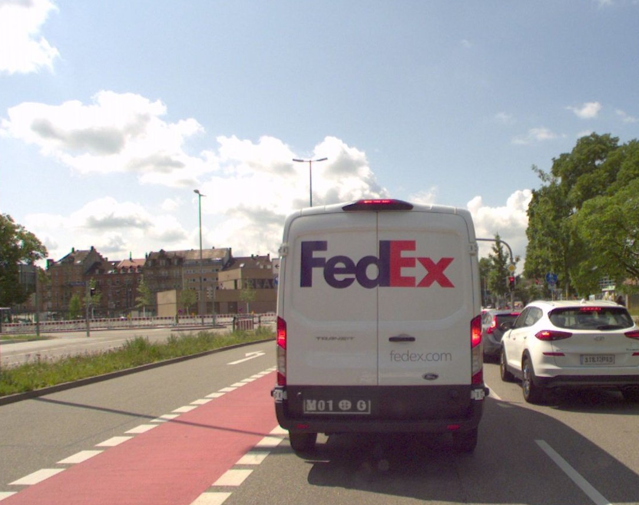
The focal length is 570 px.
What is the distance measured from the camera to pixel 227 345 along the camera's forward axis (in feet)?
72.1

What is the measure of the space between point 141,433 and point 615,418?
6.19 metres

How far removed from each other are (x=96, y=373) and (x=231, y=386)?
345 centimetres

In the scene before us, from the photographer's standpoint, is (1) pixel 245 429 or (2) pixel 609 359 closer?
(1) pixel 245 429

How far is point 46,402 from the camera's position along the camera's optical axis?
33.4 feet

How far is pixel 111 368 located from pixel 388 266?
1027 cm

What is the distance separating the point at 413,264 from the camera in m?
5.30

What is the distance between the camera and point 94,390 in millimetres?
11317

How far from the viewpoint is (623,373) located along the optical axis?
7804 millimetres

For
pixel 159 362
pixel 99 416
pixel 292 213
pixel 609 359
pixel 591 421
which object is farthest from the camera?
pixel 159 362

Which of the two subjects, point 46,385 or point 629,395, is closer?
point 629,395

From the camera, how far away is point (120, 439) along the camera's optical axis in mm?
6983

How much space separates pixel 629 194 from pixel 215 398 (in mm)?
28926

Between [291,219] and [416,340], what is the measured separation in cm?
167

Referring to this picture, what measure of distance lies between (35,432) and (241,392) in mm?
3816

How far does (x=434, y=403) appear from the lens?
4.98 meters

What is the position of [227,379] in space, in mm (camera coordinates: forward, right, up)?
(12621, -1935, -2765)

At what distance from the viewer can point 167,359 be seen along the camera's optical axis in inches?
644

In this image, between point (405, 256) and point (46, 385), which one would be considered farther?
point (46, 385)

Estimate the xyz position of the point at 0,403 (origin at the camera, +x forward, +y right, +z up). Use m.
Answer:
(9.83, -5.10, -2.45)

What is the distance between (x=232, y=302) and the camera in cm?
8169

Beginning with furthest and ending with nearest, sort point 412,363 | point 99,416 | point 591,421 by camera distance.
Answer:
point 99,416 → point 591,421 → point 412,363

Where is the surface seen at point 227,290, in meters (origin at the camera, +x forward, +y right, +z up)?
(81.20, -12.13, -5.47)
